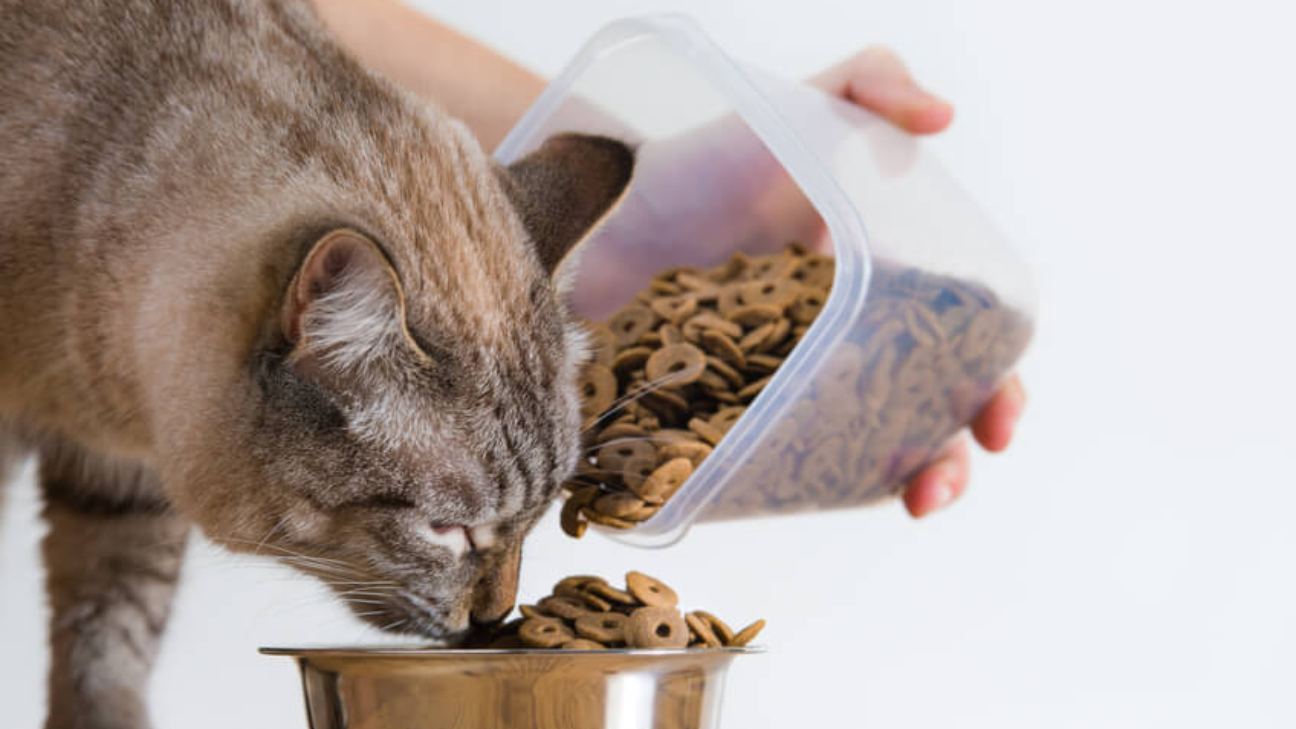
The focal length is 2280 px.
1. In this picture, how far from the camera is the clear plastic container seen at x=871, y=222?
Looks like 63.1cm.
